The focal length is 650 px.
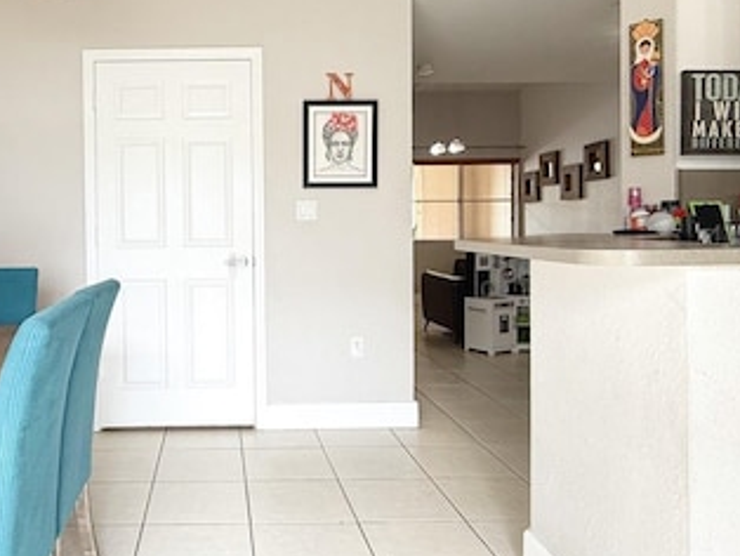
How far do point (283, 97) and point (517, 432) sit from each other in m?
2.19

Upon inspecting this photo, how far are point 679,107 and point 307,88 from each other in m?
1.68

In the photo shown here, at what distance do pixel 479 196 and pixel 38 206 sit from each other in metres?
6.89

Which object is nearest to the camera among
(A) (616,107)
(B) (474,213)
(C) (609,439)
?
(C) (609,439)

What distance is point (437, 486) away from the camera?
298 centimetres

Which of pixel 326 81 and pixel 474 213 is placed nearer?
pixel 326 81

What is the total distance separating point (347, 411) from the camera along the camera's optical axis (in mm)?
3684

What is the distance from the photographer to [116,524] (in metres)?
2.38

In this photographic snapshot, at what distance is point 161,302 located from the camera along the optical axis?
3427 mm

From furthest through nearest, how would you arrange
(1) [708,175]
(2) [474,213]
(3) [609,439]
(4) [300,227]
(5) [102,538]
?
(2) [474,213]
(4) [300,227]
(1) [708,175]
(5) [102,538]
(3) [609,439]

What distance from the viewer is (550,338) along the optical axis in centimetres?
215

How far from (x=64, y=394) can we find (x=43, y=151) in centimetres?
231

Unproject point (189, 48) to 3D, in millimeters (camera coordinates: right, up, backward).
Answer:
(-979, 1239, -3311)

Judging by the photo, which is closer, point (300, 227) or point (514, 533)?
point (514, 533)

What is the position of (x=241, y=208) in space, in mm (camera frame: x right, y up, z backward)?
(-721, 381, -3471)

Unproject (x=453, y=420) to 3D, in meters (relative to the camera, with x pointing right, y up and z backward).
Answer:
(0.41, -0.80, -3.97)

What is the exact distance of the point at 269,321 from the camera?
355 cm

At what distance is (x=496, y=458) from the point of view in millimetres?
3390

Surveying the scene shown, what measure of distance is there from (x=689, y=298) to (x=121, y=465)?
2455 millimetres

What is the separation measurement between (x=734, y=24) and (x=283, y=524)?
2667 millimetres

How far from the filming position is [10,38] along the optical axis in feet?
10.1

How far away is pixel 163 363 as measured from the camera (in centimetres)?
346

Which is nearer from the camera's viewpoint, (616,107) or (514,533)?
(514,533)
